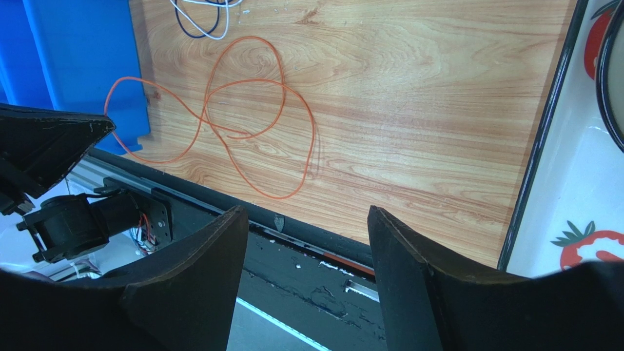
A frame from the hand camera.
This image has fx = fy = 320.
Depth estimate for the point at x=270, y=253, please.

15.3 in

Distance between the point at x=219, y=57 and the point at x=365, y=253 please

10.5 in

Which is the far one, the point at x=219, y=57 or the point at x=26, y=190?

The point at x=219, y=57

How far away does the point at x=519, y=99 sit from the point where this was shot?

8.1 in

How far away from the viewer does the point at x=365, y=253 sit?

13.2 in

How far away does the point at x=591, y=20 sit from the point where this was shot?

6.6 in

Find the distance between the point at x=142, y=233 and the camera.

22.3 in

What's the distance between the point at x=519, y=99 and the point at x=142, y=233?

23.3 in

